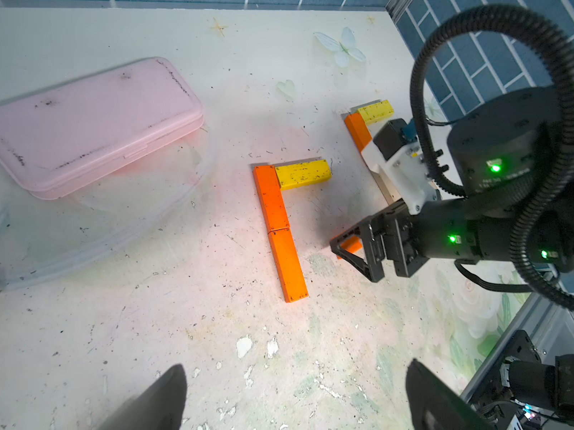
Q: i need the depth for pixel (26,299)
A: Estimated at 0.227 m.
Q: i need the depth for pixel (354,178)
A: Estimated at 0.413 m.
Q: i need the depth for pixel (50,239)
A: Estimated at 0.247 m.
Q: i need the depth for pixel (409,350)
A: Estimated at 0.353 m.
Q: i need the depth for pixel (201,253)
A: Estimated at 0.291 m.
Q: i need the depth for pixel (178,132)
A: Estimated at 0.310 m.
